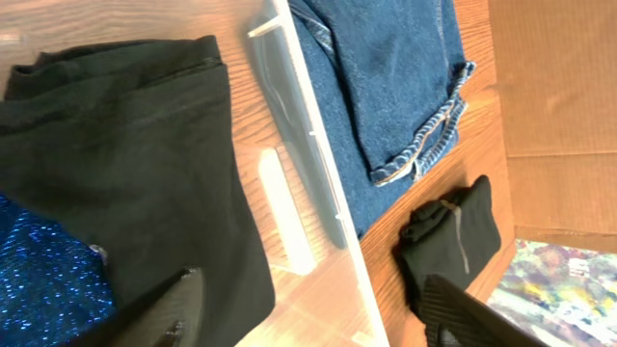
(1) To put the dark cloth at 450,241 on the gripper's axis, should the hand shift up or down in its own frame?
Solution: down
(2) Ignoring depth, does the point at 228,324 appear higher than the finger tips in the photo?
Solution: no
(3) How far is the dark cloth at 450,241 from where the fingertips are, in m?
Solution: 0.416
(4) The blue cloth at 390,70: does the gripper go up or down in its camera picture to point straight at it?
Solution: up
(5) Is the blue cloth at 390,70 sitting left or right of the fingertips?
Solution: right
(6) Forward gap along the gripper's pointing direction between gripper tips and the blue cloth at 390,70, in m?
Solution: 0.259
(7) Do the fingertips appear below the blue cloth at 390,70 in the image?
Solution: yes
